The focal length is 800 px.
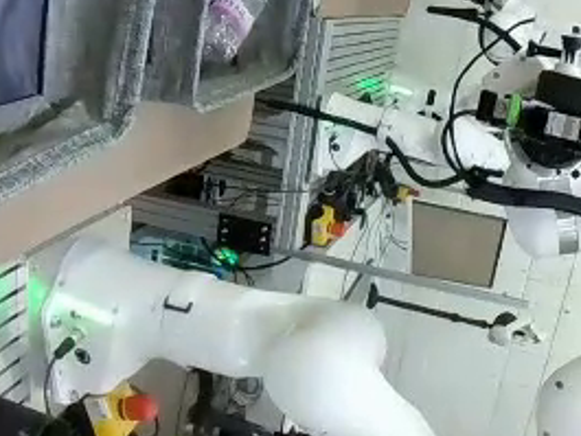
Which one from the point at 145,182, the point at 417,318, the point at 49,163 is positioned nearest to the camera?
the point at 49,163

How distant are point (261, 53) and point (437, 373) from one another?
311.6 cm

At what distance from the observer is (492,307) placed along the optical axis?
139.51 inches

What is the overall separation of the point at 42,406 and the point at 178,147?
37.7cm

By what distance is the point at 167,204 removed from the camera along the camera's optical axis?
2124 mm

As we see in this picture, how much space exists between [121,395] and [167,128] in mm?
401

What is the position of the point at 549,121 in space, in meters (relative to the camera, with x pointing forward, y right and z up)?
(0.687, 0.231, 0.088)

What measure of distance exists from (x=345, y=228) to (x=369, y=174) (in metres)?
0.264

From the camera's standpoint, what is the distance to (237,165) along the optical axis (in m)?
2.502

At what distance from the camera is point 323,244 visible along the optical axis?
6.928 feet

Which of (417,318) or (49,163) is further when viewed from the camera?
(417,318)

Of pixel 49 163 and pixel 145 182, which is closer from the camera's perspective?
pixel 49 163

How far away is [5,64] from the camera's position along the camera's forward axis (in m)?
0.542

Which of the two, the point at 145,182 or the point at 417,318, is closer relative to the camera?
the point at 145,182

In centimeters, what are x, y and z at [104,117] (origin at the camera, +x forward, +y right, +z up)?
(60.7, -14.6, 7.8)

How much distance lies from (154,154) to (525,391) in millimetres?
3247

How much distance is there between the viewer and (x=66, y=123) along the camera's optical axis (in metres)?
0.588

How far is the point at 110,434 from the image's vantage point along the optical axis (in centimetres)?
103.8

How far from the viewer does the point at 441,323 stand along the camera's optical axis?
373.0 centimetres

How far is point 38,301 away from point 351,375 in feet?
1.257

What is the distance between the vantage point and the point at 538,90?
0.711 meters

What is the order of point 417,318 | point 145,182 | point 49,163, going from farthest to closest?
point 417,318, point 145,182, point 49,163

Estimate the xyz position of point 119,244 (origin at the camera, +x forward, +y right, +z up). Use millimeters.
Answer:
(1054, -230, -34)
